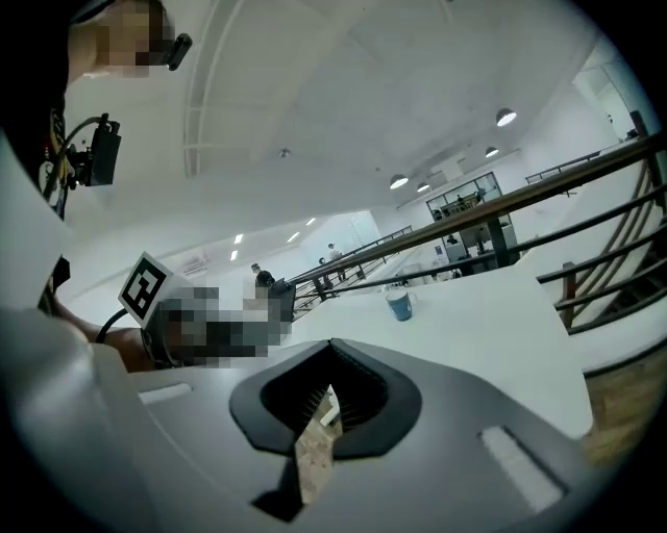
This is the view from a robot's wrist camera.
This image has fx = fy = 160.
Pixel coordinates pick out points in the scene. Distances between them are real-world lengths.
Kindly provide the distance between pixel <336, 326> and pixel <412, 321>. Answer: Around 36.4 cm.
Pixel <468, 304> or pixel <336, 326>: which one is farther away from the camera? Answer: Pixel <336, 326>.
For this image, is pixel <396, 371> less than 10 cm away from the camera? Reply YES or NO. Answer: YES.
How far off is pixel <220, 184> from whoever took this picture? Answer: Around 234.6 cm.
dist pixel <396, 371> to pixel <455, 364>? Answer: Around 33.3 cm.
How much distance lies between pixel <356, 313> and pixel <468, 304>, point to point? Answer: Around 48.7 cm.
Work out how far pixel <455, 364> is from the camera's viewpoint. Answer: Around 24.5 cm.
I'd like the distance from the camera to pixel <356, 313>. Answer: Around 75.4 cm.
